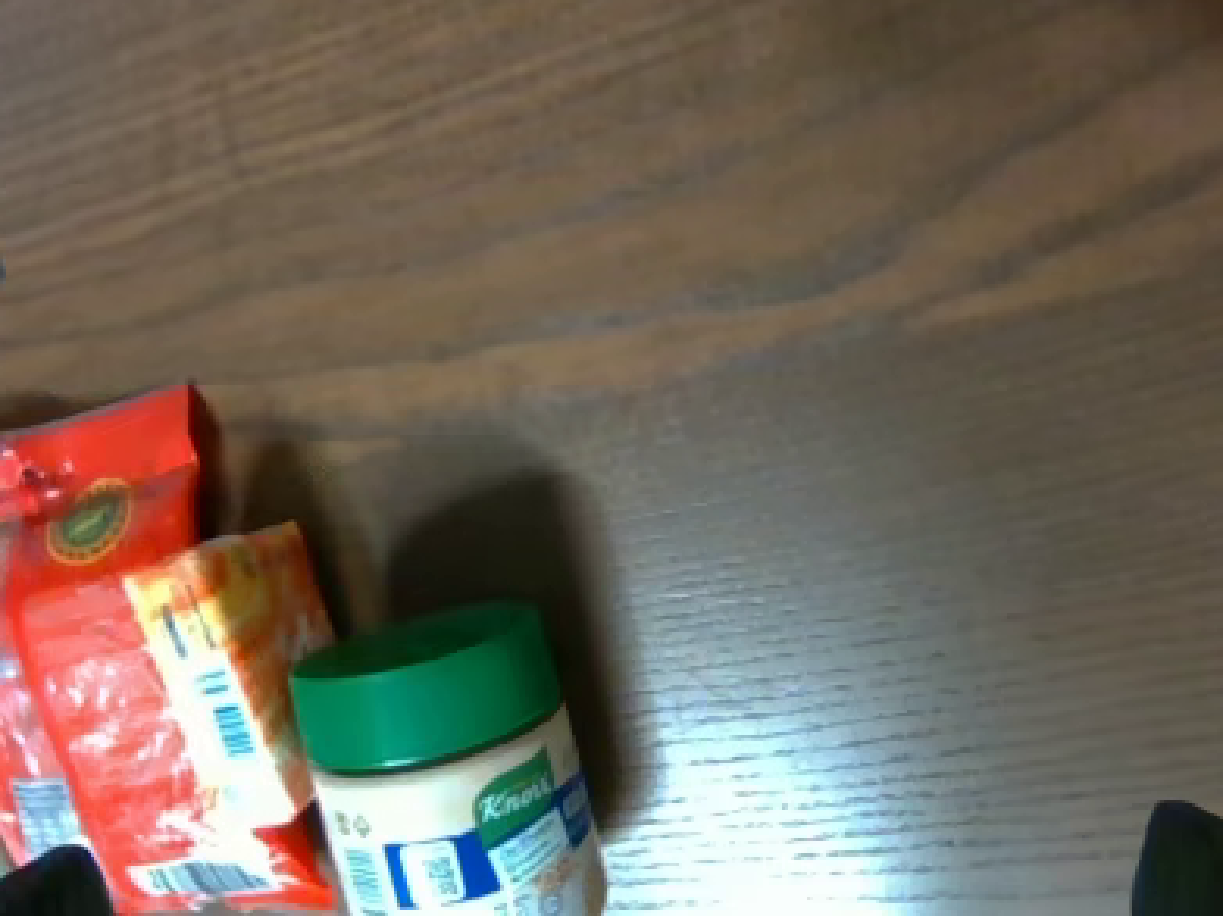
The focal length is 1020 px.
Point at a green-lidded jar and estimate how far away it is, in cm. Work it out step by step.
Location: (430, 701)
Endpoints: (331, 836), (579, 771)
Apparent size = sqrt((579 - 331)**2 + (836 - 771)**2) = 256 px
Actual size ~ 6.2 cm
Depth = focal length * actual size / apparent size = 1020 * 6.2 / 256 = 24.7 cm
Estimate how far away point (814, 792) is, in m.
0.28
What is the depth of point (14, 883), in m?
0.08
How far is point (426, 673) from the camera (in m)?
0.23
